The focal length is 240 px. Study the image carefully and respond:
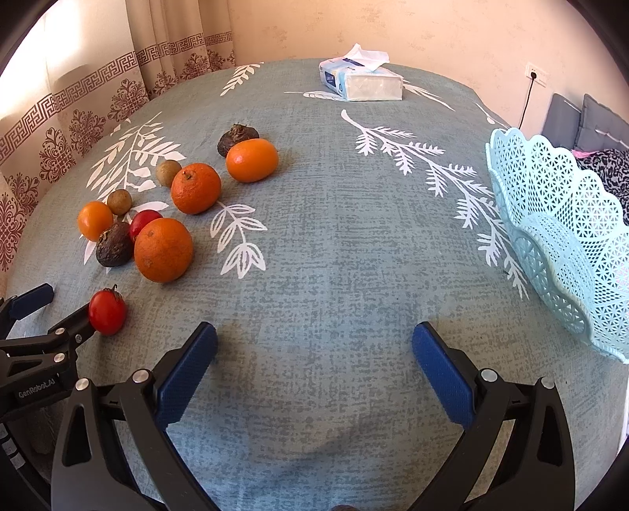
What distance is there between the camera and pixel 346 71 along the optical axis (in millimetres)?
251

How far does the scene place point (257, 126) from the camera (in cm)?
24.4

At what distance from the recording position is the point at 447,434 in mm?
73

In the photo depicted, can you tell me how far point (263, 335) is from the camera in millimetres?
111

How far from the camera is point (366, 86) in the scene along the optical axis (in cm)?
26.4

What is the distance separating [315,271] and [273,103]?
27.4cm

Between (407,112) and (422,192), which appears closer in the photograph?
(422,192)

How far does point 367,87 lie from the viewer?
0.870 ft

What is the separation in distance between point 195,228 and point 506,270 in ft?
0.717

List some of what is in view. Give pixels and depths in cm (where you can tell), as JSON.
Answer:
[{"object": "tissue pack", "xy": [362, 81], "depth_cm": 25.8}, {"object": "fruits", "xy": [163, 250], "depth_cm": 11.6}, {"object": "wall socket", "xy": [535, 75]}, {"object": "light-blue lattice basket", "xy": [558, 236]}, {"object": "grey sofa", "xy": [590, 126]}]

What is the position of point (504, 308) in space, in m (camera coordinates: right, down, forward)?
(0.115, 0.030, 0.108)

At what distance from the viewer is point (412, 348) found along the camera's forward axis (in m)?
0.102

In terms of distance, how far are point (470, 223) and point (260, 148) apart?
0.166m

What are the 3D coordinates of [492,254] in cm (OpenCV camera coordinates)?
(12.3, -0.2, 13.1)

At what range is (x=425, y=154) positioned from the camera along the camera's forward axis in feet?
0.658

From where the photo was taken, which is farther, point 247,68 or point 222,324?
point 247,68

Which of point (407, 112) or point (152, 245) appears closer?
point (152, 245)
